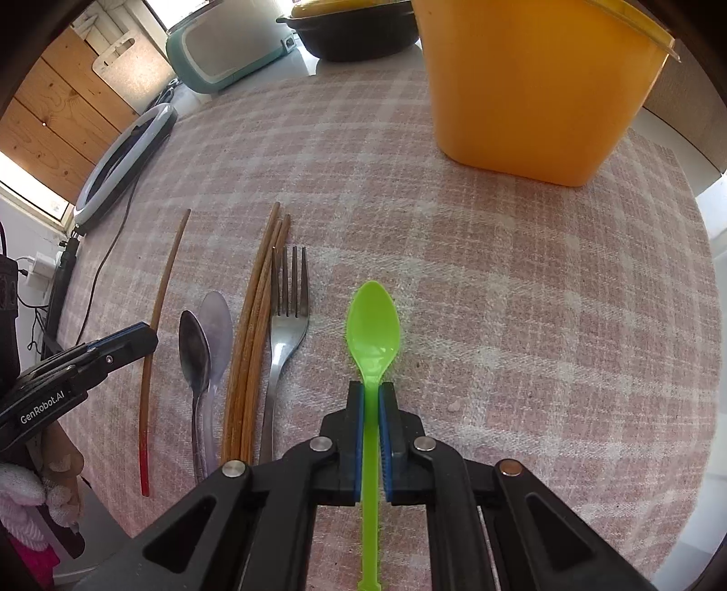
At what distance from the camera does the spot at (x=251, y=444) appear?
about 13.6 cm
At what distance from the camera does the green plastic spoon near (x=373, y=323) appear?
about 12.7 cm
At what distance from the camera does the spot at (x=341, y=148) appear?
about 17.9 cm
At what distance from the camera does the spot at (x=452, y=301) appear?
about 13.9 cm
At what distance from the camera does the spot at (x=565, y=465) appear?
about 10.4 cm
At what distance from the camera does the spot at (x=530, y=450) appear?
about 11.1 cm
